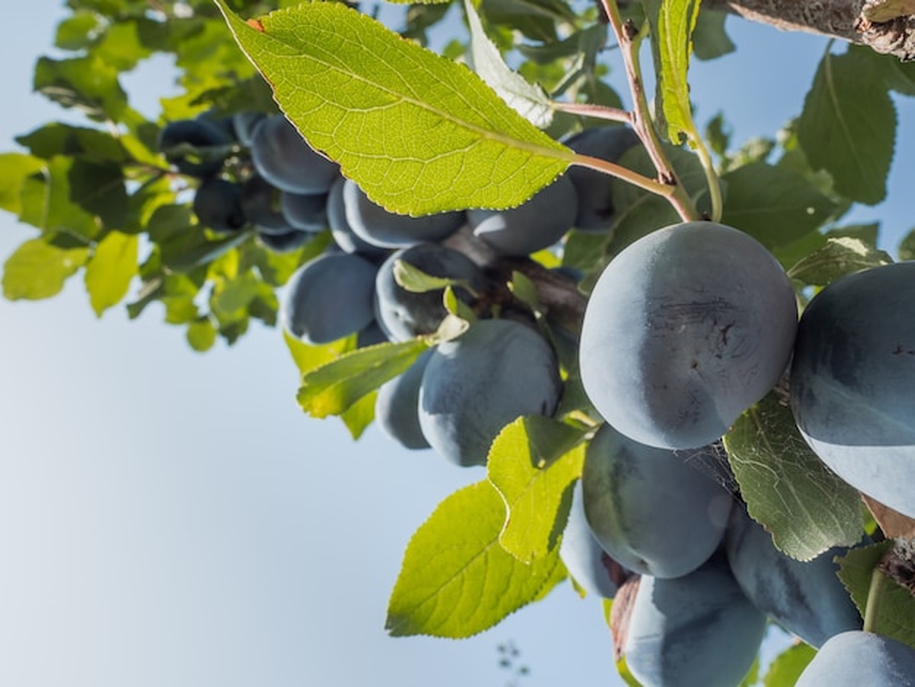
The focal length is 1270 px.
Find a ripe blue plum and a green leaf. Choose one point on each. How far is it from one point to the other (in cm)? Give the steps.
Ripe blue plum: pixel (687, 333), depth ≈ 22.0 cm
Green leaf: pixel (464, 570), depth ≈ 30.5 cm
Gap across the image ≈ 6.8 cm
Depth gap = 30.5 − 22.0 = 8.5 cm
Total distance = √(gap across the image² + depth gap²) = √(6.8² + 8.5²) = 10.9 cm
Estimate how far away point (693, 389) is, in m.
0.221
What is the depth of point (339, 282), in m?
0.388
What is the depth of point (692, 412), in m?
0.222
